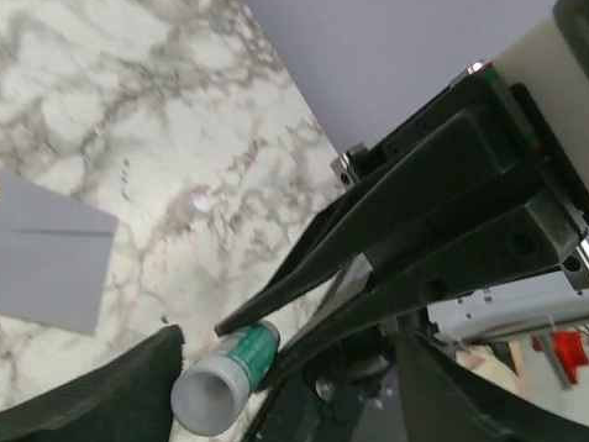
The envelope — left of the gripper or not? Reply YES or NO.
YES.
What is the depth value of the envelope? (Unit: centimetres) Digits only.
35.9
